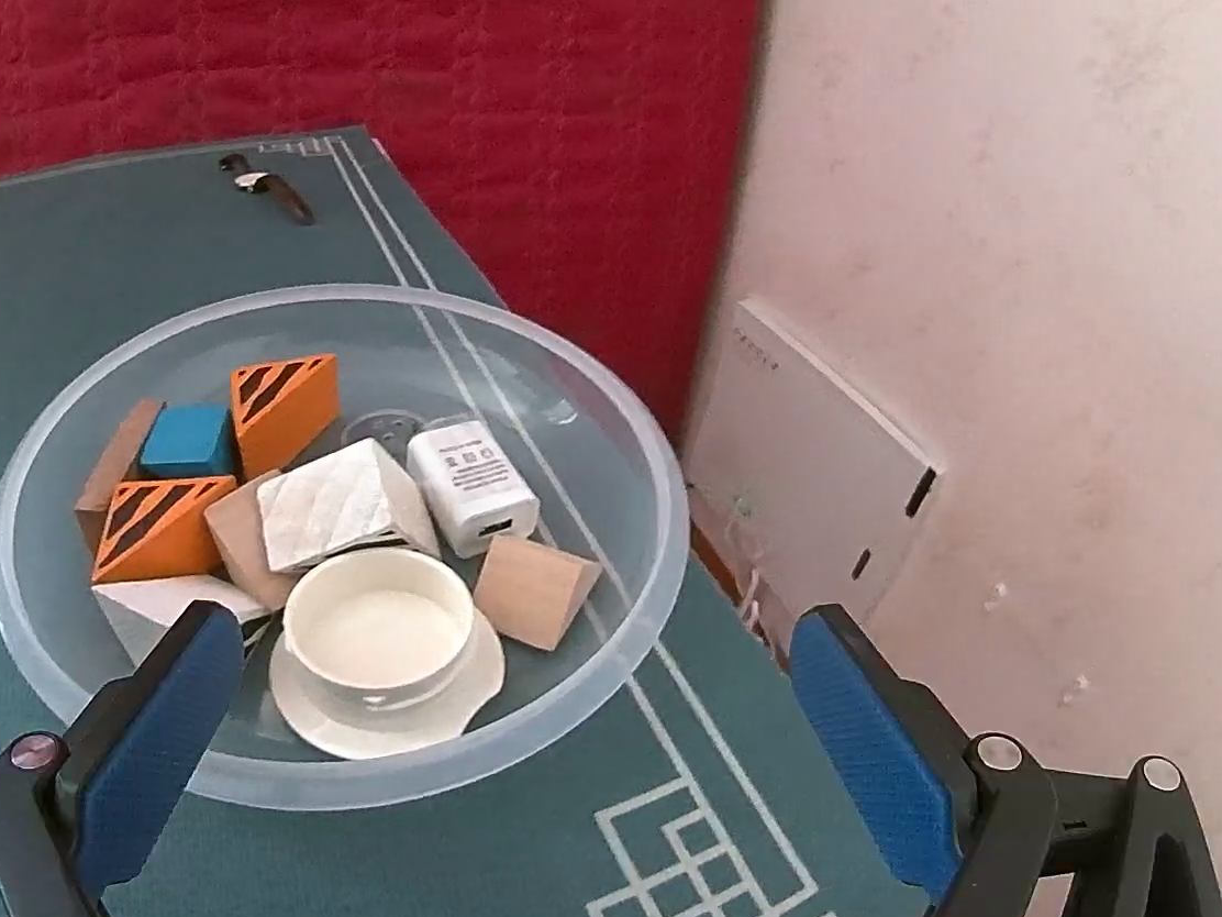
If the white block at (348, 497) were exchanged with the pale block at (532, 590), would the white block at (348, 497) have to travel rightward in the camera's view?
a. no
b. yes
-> b
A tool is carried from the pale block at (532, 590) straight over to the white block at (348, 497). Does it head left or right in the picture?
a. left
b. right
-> a
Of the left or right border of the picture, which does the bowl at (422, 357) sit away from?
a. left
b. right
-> b
